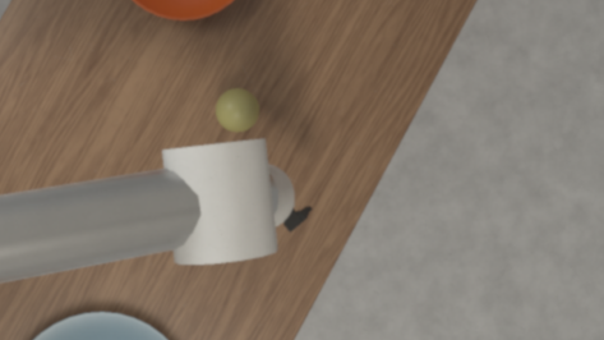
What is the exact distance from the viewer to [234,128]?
1.248 meters

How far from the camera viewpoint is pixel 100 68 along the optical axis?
1.265 m

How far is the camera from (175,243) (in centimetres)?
88.2

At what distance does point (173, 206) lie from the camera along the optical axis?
86.6cm

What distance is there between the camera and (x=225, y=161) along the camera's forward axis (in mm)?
872

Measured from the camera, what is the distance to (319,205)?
1308 mm

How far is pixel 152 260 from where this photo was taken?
128.0cm
